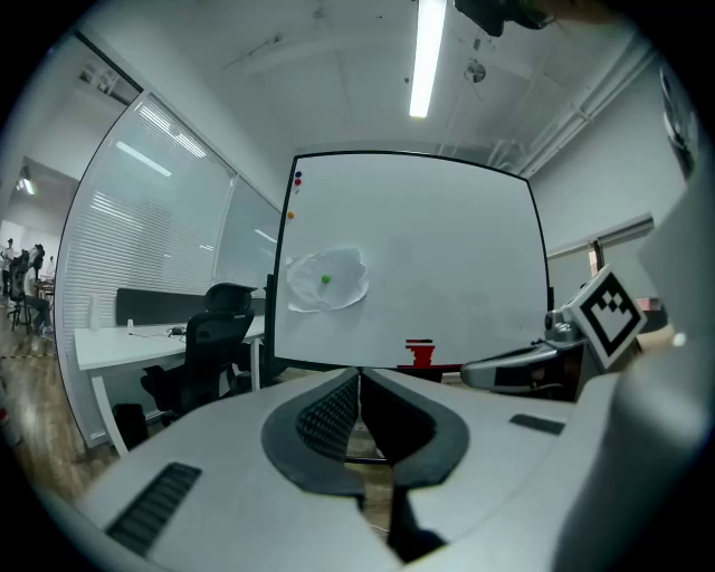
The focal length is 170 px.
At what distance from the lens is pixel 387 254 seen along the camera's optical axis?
23.04 inches

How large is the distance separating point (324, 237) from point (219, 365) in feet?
3.03

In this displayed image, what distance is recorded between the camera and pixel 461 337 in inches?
21.21

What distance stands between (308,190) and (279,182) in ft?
8.06

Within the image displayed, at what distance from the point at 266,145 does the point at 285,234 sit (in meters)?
2.48

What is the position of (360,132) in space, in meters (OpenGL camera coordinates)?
(0.055, 2.563, -2.239)

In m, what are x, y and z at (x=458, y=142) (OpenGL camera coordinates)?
(1.732, 2.448, -2.095)

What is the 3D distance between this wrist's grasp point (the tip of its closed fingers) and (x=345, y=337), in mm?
475

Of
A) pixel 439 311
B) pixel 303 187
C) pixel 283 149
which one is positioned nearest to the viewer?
pixel 439 311

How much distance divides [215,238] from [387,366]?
193.1 cm

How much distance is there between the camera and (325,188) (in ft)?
2.07

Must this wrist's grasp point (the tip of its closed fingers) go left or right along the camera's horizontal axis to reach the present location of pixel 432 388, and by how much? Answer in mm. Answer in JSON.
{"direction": "right", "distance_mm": 28}

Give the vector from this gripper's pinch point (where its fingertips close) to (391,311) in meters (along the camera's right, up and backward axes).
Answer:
(0.110, -0.034, -0.454)

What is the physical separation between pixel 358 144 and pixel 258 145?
1686mm

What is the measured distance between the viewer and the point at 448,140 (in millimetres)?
2099

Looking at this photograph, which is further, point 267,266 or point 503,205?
point 267,266

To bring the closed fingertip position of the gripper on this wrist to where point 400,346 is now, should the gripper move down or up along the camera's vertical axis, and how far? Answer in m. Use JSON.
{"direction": "down", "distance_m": 0.158}

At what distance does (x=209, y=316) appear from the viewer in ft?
2.06

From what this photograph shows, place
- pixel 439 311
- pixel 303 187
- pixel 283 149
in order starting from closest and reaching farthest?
pixel 439 311 → pixel 303 187 → pixel 283 149

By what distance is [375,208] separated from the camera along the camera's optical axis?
60.7 cm

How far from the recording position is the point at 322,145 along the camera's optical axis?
254.2 centimetres

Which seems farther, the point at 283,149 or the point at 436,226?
the point at 283,149

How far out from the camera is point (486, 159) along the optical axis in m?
2.15

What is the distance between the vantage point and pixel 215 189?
127.1 cm

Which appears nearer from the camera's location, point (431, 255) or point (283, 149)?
point (431, 255)

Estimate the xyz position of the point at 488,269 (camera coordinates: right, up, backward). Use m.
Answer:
(0.510, 0.061, -0.555)

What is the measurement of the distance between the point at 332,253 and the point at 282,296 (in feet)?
0.81
